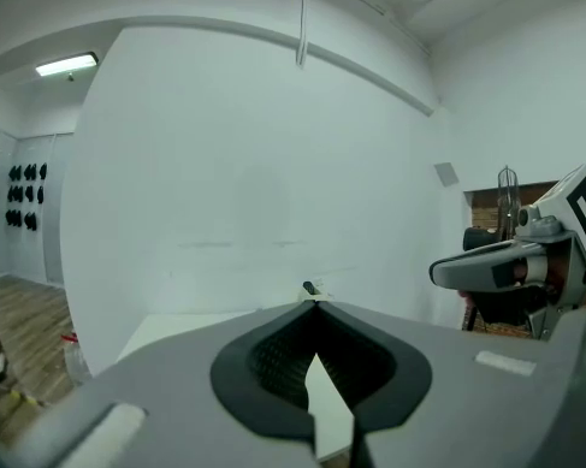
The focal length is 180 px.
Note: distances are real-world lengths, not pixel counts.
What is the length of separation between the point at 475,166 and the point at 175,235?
1890mm

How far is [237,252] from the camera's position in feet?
2.256

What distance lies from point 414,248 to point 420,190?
40.5 centimetres

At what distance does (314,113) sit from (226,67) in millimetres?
459

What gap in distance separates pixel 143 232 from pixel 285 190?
56.4 cm

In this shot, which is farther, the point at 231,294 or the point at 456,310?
the point at 456,310

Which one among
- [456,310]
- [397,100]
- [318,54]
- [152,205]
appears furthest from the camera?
[456,310]

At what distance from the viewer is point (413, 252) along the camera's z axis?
3.419 ft

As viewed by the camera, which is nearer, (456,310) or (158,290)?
(158,290)

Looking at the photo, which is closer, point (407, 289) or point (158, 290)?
point (158, 290)

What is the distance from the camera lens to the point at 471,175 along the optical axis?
96.3 centimetres

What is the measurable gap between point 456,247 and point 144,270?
191.2 cm

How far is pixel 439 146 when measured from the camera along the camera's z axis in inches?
44.41

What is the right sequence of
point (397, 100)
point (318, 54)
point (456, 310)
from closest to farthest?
point (318, 54)
point (397, 100)
point (456, 310)

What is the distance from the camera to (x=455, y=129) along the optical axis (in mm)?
1007

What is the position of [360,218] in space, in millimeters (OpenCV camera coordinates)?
(339, -77, 871)

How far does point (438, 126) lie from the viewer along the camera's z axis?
1.116m

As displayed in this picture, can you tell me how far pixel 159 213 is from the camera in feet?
1.914

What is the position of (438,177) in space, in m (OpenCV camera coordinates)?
(1.152, -0.438, 1.136)

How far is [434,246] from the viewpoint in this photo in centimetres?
114.2

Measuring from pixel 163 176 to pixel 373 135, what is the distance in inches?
41.07

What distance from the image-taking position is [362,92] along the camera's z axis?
2.770ft

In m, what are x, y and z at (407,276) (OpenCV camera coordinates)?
(0.732, 0.286, 1.035)
